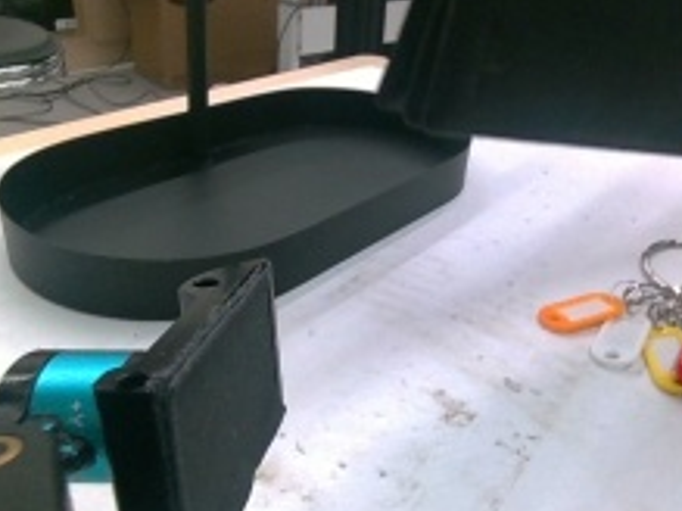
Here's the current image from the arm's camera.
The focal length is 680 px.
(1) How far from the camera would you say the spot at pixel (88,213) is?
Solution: about 0.376 meters
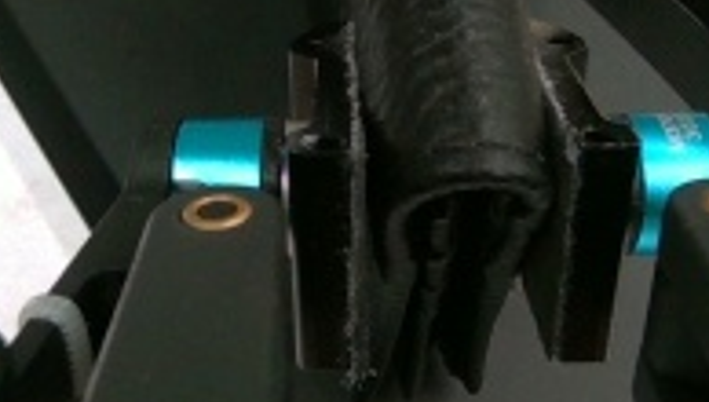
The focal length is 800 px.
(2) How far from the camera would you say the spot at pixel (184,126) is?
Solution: about 0.095 meters
